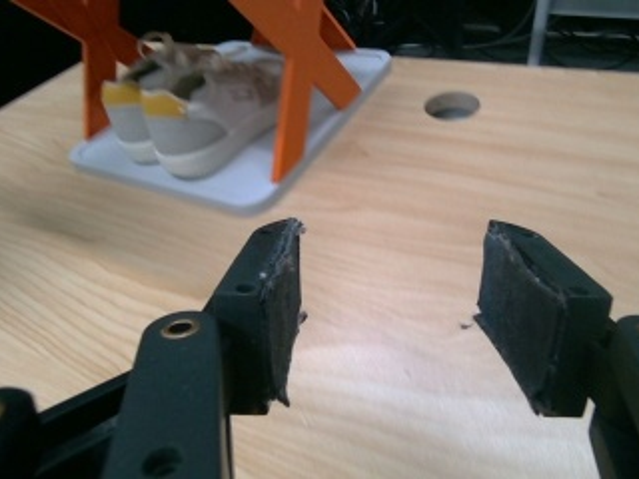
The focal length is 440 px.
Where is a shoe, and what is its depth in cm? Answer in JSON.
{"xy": [214, 112], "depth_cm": 33.6}
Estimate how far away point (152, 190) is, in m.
0.366
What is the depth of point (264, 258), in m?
0.088
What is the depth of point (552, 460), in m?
0.188
